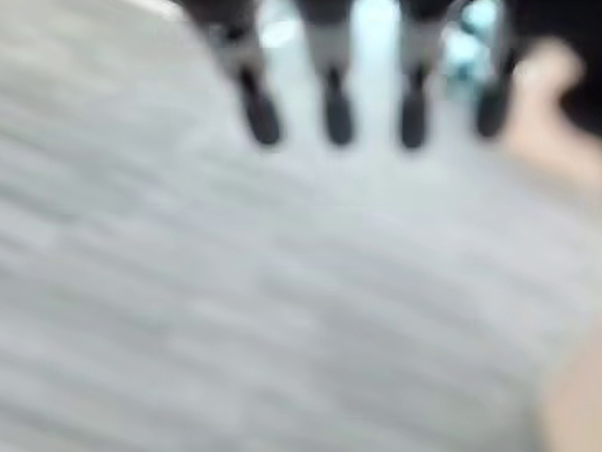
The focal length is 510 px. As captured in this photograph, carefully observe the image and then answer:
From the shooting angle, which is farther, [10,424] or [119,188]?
[119,188]

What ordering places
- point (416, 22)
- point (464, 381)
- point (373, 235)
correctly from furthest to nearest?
point (373, 235) → point (464, 381) → point (416, 22)

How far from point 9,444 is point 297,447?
0.30 m

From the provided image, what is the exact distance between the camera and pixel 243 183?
1118mm

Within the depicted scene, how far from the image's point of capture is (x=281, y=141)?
155 millimetres

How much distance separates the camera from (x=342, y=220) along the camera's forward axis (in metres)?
1.13

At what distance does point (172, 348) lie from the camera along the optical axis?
2.304 feet

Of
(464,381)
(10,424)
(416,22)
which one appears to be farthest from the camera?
(464,381)

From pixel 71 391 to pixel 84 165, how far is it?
1.624ft

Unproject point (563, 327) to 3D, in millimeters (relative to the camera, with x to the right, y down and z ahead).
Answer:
(563, 213, 1031)

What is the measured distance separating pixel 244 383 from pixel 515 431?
1.413 ft

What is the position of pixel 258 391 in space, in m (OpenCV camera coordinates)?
(-0.059, 0.221, 0.679)

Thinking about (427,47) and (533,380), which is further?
(533,380)

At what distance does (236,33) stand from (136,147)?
103.4 cm

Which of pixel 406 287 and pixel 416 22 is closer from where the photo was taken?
pixel 416 22

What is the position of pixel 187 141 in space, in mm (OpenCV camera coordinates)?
(-233, -171, 1189)

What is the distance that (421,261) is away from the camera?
108.9cm

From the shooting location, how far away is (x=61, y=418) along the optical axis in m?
0.58

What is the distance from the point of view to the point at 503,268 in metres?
1.17

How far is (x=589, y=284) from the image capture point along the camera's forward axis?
123.8 centimetres

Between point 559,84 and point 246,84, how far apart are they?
0.08 metres

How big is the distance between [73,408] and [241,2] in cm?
59.4

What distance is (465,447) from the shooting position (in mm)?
687
